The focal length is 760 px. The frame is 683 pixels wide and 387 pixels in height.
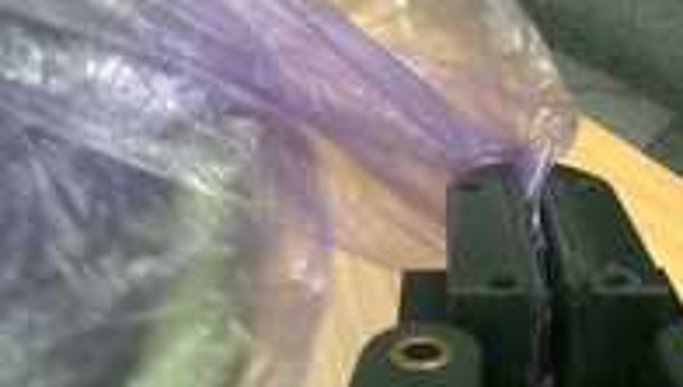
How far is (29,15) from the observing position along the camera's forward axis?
0.20 meters

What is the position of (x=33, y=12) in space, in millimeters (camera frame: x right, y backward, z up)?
(-76, -202, 46)

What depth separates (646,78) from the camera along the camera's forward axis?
54.29 inches

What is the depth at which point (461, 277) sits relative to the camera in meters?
0.08

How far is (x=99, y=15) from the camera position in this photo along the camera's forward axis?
7.83 inches

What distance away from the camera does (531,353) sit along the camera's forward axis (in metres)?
0.08

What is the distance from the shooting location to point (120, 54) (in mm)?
202

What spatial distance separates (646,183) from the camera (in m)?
0.36

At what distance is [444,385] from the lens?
0.211ft
